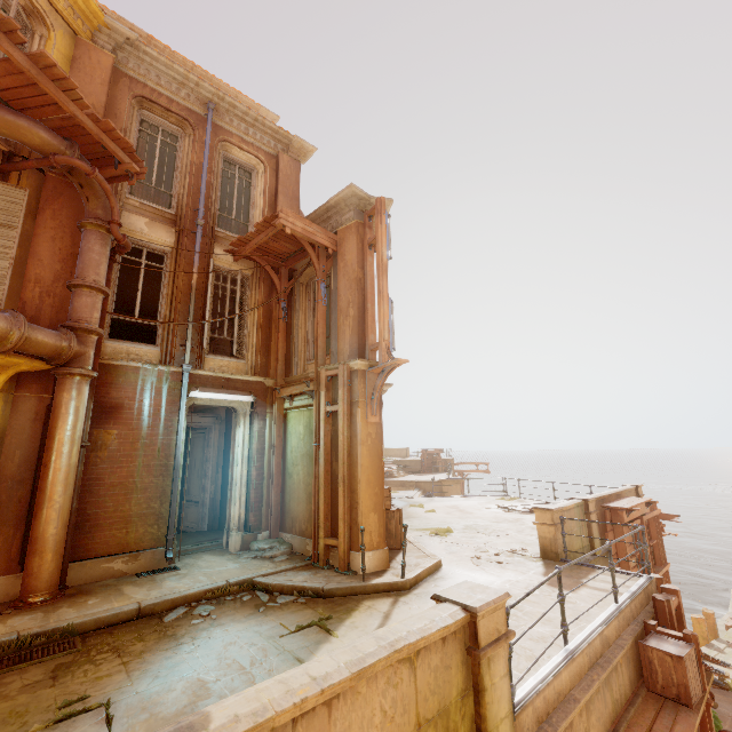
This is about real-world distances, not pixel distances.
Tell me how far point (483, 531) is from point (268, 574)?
293 inches

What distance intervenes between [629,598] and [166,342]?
36.4 ft

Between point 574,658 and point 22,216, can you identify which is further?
point 22,216

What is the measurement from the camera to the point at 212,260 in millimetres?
10000

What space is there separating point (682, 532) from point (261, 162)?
195 ft

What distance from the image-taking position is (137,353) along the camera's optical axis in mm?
8828

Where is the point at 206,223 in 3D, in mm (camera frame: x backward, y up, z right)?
(-10320, 4015, -4499)

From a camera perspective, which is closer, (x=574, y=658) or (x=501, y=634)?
(x=501, y=634)

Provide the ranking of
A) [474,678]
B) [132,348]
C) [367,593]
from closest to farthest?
1. [474,678]
2. [367,593]
3. [132,348]

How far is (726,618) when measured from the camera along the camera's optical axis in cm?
1975

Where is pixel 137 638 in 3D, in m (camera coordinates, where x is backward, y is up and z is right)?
(-5.41, -4.03, -3.37)

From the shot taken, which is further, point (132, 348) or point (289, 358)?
point (289, 358)

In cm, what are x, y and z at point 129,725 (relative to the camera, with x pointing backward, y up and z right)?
(-368, -361, -237)

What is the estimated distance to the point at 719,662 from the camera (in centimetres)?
1189

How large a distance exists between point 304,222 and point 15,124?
548cm

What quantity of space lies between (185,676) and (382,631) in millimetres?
3152

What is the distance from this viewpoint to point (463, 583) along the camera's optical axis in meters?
4.05

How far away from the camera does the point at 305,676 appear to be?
8.15 feet

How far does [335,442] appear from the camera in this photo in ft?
28.4

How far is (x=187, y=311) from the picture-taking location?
9.52 meters

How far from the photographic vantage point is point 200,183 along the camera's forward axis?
10.4 meters

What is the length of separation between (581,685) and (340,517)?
15.4ft

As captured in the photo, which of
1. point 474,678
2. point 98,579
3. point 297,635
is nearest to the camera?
point 474,678
